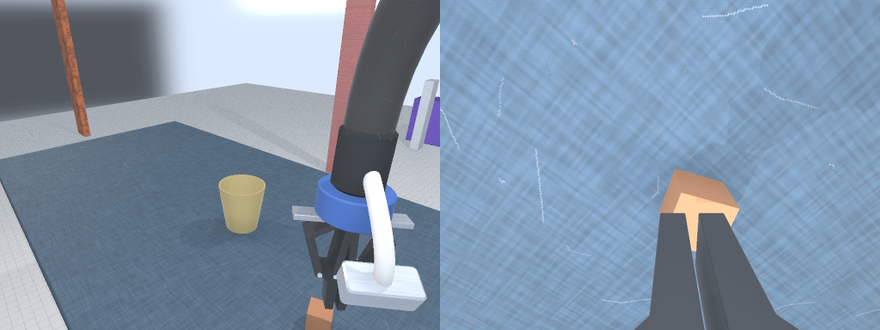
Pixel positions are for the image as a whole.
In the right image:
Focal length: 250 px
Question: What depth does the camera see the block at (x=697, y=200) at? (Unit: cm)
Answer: I'd estimate 10.4 cm.

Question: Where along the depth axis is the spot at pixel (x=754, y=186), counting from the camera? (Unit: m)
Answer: The depth is 0.133 m.

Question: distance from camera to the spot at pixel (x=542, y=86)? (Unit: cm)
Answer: Roughly 11.1 cm.

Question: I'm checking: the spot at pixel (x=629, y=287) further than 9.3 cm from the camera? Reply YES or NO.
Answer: YES

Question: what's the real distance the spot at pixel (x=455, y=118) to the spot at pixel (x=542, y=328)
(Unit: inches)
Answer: 5.5 in or so.

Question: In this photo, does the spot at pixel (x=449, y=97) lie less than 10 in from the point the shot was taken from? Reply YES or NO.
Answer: YES

